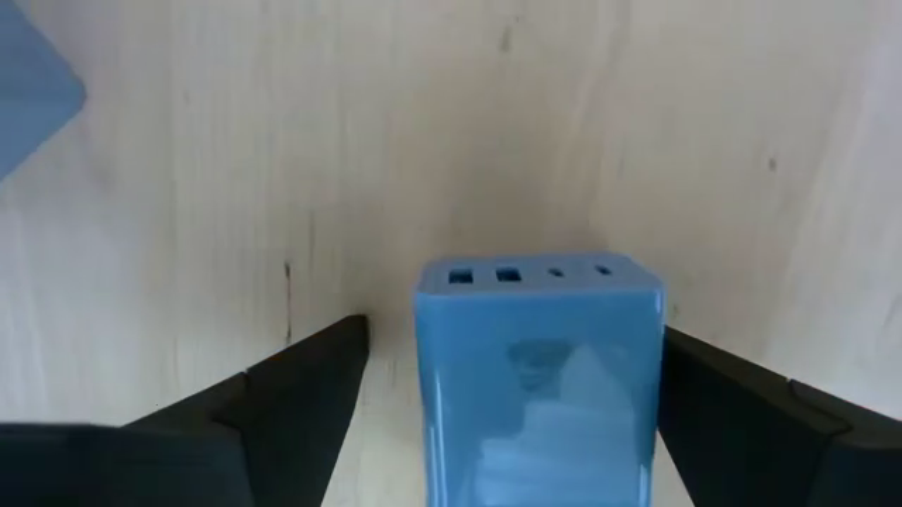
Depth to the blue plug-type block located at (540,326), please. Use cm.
about 7.3 cm
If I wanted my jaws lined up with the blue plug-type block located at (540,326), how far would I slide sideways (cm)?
0.4 cm right
